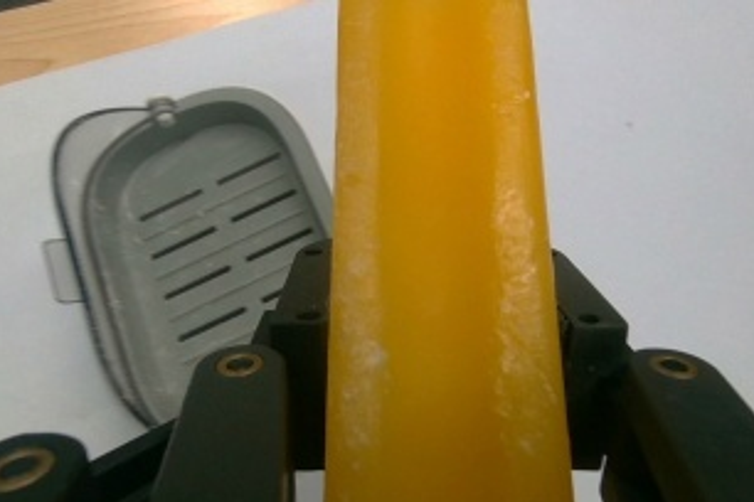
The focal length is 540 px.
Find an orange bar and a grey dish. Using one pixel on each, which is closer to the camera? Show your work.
Orange bar: pixel (442, 306), depth ≈ 7.5 cm
Grey dish: pixel (176, 232), depth ≈ 19.0 cm
Comparison: 7.5 < 19.0
Closer: orange bar
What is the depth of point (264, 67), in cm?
25.2
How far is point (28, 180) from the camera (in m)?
0.22
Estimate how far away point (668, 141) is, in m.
0.27
